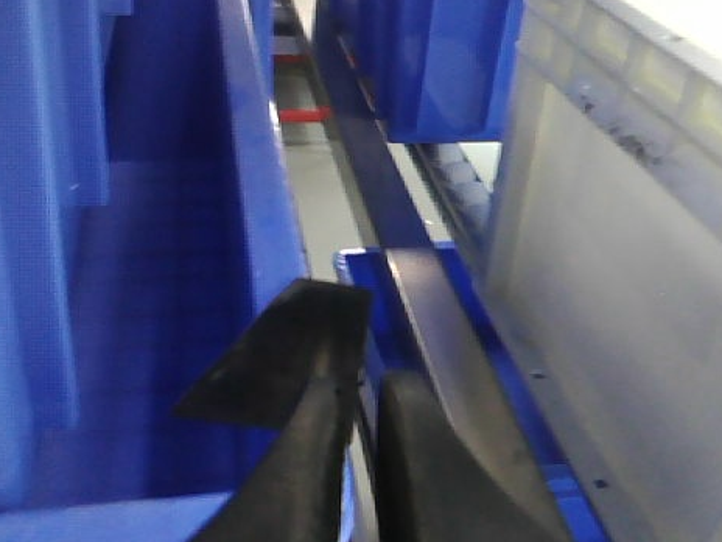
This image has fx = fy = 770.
So how far away from us is the point at (408, 450) in this picture?
Answer:
0.091 metres
Looking at this photo, is the point at (386, 95) or the point at (252, 396) farther from where the picture was taken?
Answer:
the point at (386, 95)
Could you estimate how far the point at (33, 373) is from the camera?
Answer:
0.191 metres
farther from camera: the point at (593, 352) than the point at (388, 186)? Reply YES or NO.
Answer:
NO
